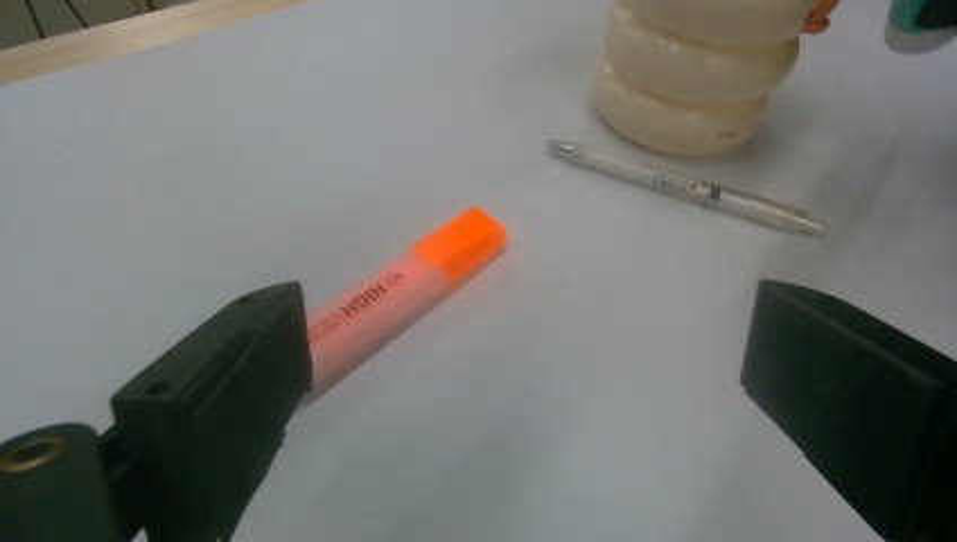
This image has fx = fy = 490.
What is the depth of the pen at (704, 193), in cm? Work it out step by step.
Real size ≈ 14.8 cm
Edge pixels: (547, 145), (823, 230)
Apparent size = √((823 - 547)² + (230 - 145)²) = 289 px
Depth = focal length × real size / apparent size = 490 × 14.8 / 289 = 25.1 cm
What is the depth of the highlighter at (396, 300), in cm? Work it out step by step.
Real size ≈ 2.3 cm
Edge pixels: (377, 276), (412, 321)
Apparent size = √((412 - 377)² + (321 - 276)²) = 57 px
Depth = focal length × real size / apparent size = 490 × 2.3 / 57 = 19.8 cm
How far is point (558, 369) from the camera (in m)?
0.197
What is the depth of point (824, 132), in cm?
31.0
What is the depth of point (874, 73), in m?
0.362
